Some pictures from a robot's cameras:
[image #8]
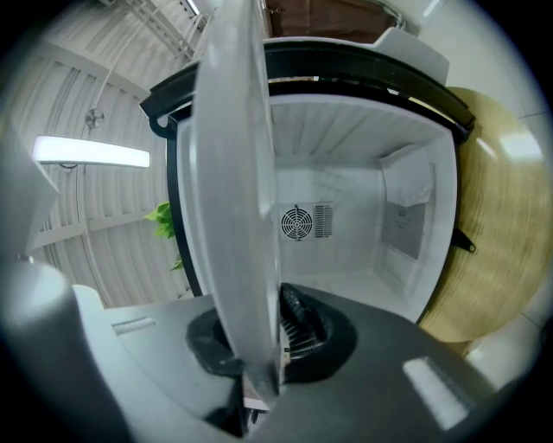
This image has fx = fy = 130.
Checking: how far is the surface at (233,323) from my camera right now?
roughly 47 millimetres
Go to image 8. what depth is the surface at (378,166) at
roughly 266 millimetres
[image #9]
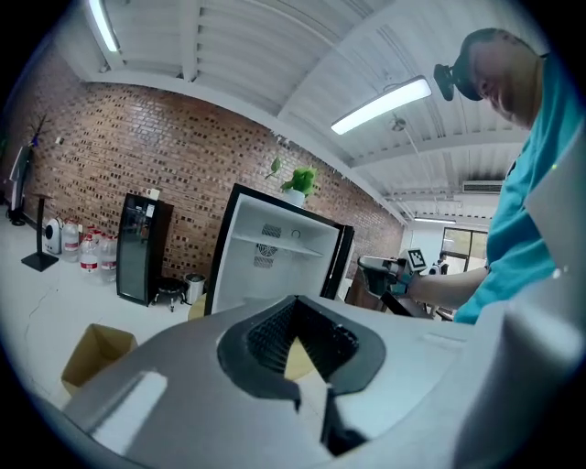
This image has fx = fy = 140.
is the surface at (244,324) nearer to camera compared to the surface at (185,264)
yes
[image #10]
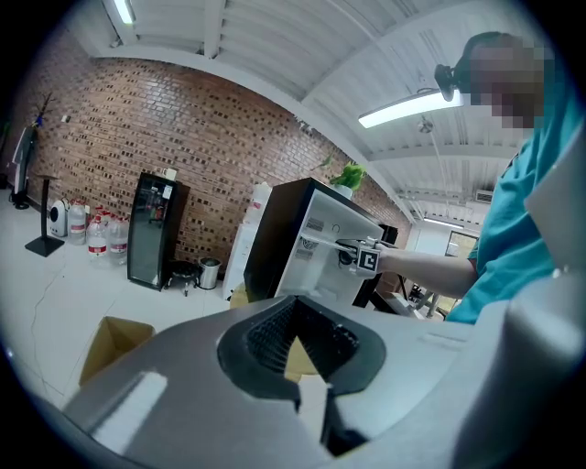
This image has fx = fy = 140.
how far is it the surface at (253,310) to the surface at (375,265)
roughly 386 millimetres
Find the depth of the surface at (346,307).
roughly 84 millimetres
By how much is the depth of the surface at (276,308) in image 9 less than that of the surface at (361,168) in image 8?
187 millimetres
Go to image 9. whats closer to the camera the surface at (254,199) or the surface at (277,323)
the surface at (277,323)
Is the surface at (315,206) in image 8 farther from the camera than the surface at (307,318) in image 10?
yes
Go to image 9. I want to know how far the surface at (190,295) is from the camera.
roughly 1418 millimetres
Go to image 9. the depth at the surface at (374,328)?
roughly 59 millimetres
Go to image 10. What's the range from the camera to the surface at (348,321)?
roughly 66 millimetres
